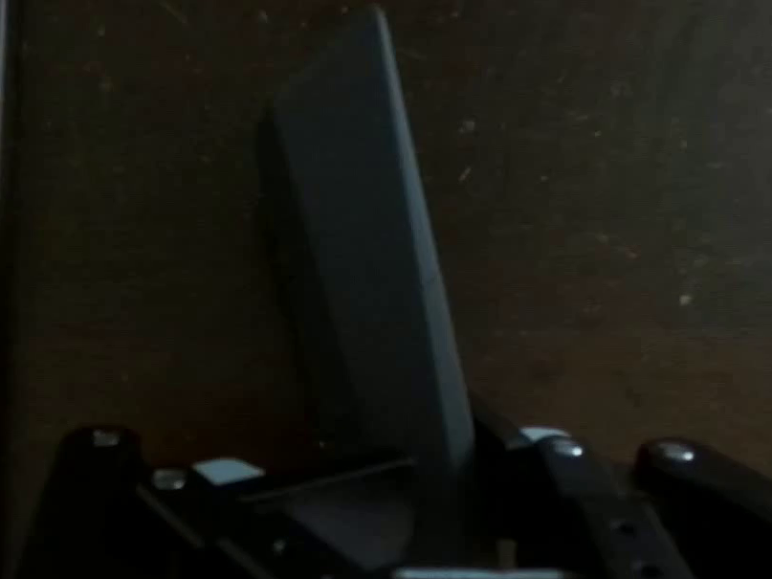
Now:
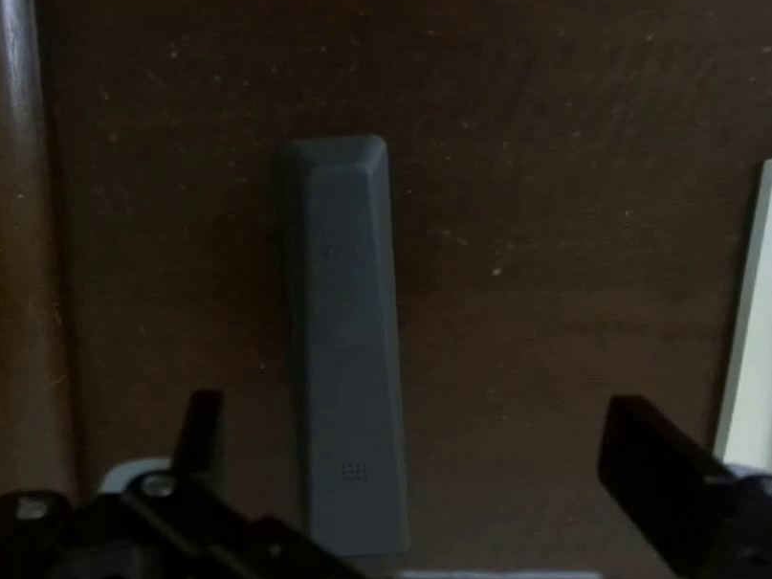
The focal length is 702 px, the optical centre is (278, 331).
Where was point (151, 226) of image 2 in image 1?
[154, 215]
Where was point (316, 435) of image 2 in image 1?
hidden
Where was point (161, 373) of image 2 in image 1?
[151, 454]
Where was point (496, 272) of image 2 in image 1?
[684, 300]
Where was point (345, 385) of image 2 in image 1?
hidden
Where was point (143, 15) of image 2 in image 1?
out of view
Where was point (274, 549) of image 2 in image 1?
on the gripper
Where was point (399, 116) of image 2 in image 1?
[522, 77]
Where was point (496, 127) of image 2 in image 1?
[659, 97]
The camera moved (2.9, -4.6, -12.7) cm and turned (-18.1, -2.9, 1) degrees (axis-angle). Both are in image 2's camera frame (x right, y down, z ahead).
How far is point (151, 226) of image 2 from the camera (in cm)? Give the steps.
In image 1: (154, 215)
Lens distortion: small
Without the rotation = (154, 215) rotated by (18.1, 2.9, -1) degrees = (175, -30)
Shift in y = -30 - 226 = -256 px
Pixels from centre = -30 - 331 = -361 px
Depth = (focal length * move down - pixels from centre * move ahead) / shift = (702 * (-4.6) - (-361) * (-12.7)) / (-256) = (-3229.2 - 4584.7) / (-256) = -7813.9 / (-256) = 30.5 cm
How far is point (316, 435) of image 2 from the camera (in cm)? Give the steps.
In image 1: hidden, so can't triangulate
Estimated depth ≈ 29.7 cm
